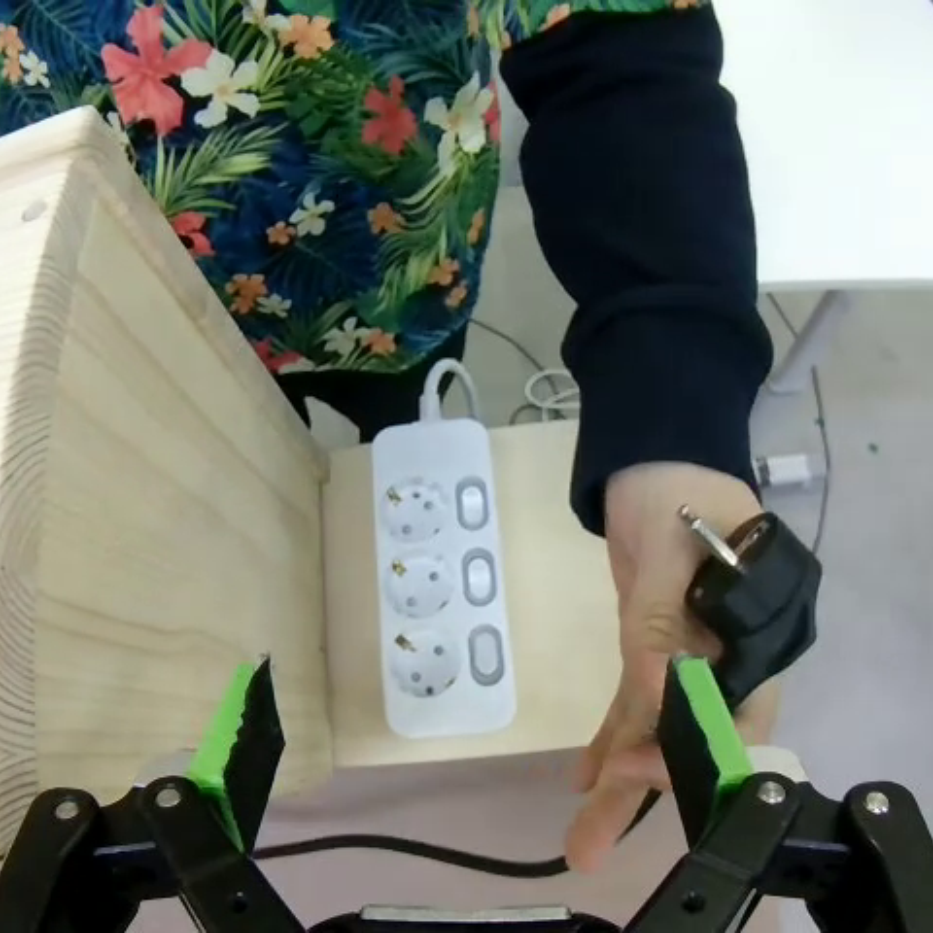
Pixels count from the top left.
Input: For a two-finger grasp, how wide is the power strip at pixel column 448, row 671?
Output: 6.6 cm
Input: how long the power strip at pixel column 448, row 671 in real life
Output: 17.6 cm
